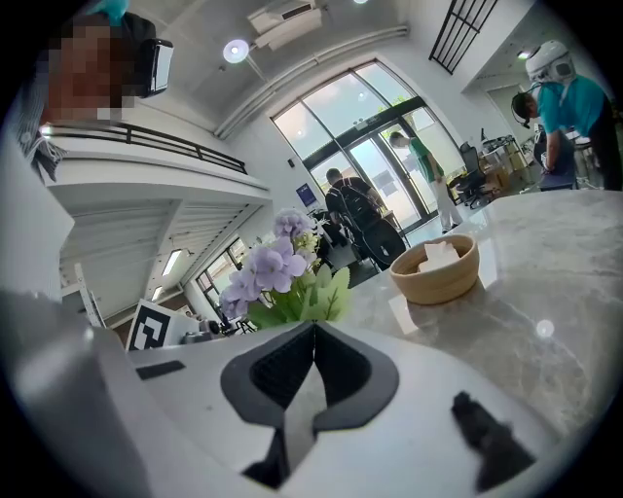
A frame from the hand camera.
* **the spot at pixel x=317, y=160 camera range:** 3.31 metres
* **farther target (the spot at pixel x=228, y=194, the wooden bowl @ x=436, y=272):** the spot at pixel x=228, y=194
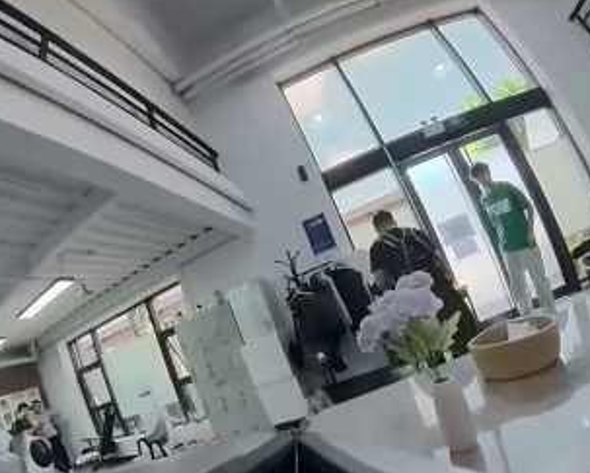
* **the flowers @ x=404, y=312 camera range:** 0.45 metres
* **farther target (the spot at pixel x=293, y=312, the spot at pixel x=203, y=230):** the spot at pixel x=203, y=230
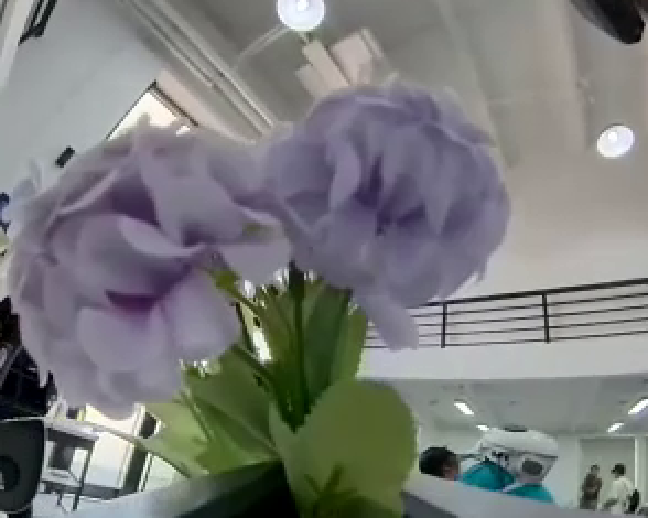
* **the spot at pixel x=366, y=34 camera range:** 3.75 metres
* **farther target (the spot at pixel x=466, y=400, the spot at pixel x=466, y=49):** the spot at pixel x=466, y=400
